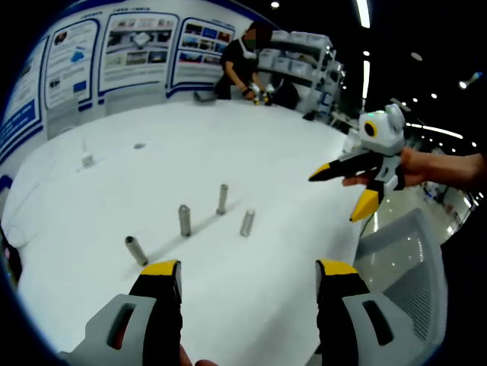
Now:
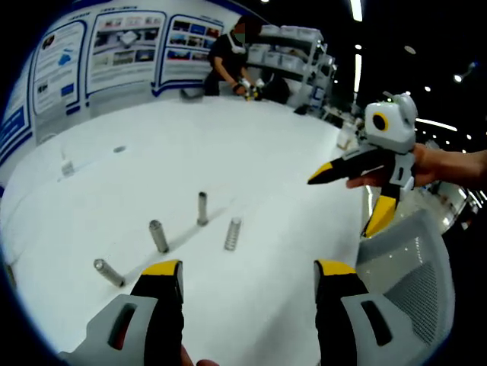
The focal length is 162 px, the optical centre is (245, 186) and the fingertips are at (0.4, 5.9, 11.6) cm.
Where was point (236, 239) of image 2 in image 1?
[250, 229]
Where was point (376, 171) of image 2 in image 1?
[369, 172]
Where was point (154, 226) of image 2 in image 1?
[184, 210]
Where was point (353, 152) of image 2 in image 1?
[349, 155]
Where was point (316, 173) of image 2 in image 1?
[316, 172]
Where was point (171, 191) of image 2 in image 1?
[191, 184]
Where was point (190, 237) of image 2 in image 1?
[209, 225]
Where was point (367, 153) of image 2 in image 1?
[360, 156]
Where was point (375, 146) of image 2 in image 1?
[367, 150]
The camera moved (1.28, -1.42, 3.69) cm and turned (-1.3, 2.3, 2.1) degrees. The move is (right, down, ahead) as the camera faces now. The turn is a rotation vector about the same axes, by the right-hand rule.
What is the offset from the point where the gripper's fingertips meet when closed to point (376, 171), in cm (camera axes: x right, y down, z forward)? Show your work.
Match in image 1: (369, 172)
Lens distortion: too large to triangulate
Depth ≈ 19.5 cm
Right of the camera ≈ 20.7 cm
Down from the camera ≈ -2.4 cm
From the fingertips = (right, down, depth) − fingertips = (20.7, -2.4, 19.5) − (0.4, 5.9, 11.6) = (20.3, -8.3, 7.9) cm
Between the fingers? no
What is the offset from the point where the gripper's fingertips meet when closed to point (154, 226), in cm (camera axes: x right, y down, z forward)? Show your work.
Match in image 1: (184, 210)
Lens distortion: too large to triangulate
Depth ≈ 14.9 cm
Right of the camera ≈ -9.7 cm
Down from the camera ≈ 4.2 cm
From the fingertips = (right, down, depth) − fingertips = (-9.7, 4.2, 14.9) − (0.4, 5.9, 11.6) = (-10.1, -1.7, 3.3) cm
Between the fingers? no
